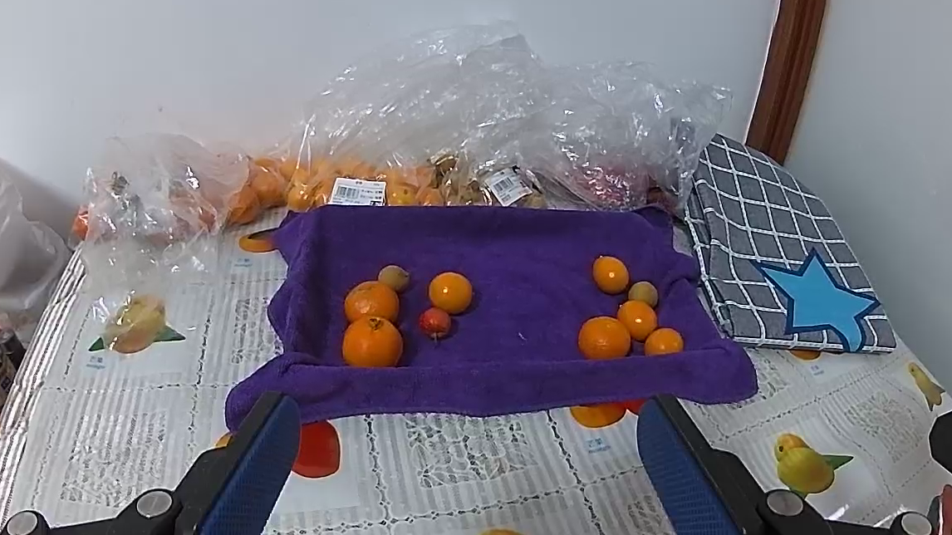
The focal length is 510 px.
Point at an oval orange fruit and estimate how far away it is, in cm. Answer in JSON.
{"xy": [604, 340], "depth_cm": 36.9}
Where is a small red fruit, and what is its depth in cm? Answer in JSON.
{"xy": [434, 321], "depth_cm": 38.0}
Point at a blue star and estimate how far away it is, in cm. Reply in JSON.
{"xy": [817, 302], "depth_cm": 44.0}
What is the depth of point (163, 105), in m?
0.506
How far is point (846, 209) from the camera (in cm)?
60.1
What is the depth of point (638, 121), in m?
0.508
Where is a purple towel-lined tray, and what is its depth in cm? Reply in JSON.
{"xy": [345, 250], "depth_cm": 45.4}
